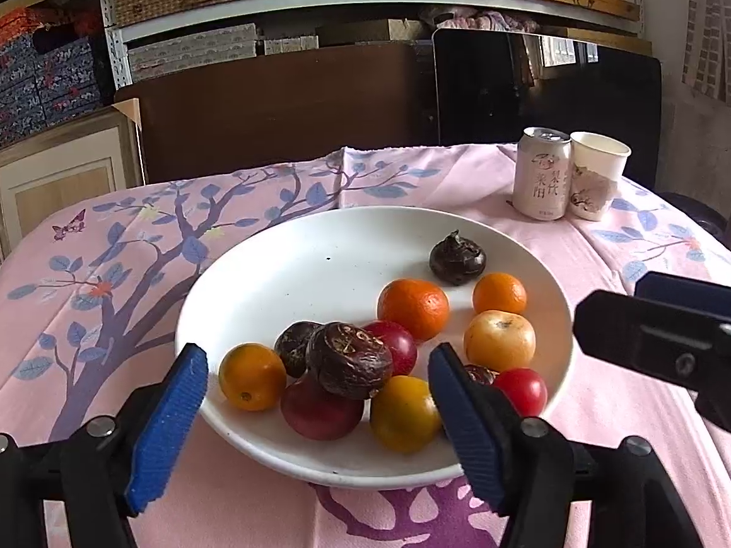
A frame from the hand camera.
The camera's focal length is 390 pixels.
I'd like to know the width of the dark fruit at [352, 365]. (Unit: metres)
0.039
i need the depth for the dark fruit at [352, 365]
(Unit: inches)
6.3
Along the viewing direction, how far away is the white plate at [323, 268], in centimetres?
32.7
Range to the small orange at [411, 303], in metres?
0.222
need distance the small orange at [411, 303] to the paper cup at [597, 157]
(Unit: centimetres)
27.9
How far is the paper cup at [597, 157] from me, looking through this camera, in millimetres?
313
